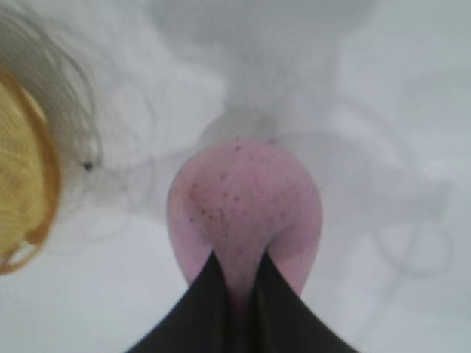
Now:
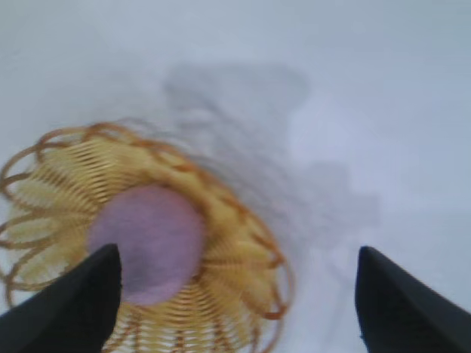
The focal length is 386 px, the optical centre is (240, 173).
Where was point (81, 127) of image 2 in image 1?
out of view
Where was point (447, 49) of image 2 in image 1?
out of view
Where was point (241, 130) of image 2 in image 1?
out of view
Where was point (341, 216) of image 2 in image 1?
[147, 17]
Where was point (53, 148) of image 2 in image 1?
out of view
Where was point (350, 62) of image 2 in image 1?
out of view
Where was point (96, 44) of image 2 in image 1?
out of view
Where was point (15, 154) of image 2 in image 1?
out of view
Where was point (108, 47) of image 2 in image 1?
out of view
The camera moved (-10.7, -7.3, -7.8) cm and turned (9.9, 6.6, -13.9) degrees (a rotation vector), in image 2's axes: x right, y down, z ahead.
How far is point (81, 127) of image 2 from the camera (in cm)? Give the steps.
In image 1: out of view, so can't triangulate
Estimated depth ≈ 22.8 cm
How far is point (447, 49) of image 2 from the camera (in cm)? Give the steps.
In image 1: out of view, so can't triangulate
Estimated depth ≈ 22.8 cm
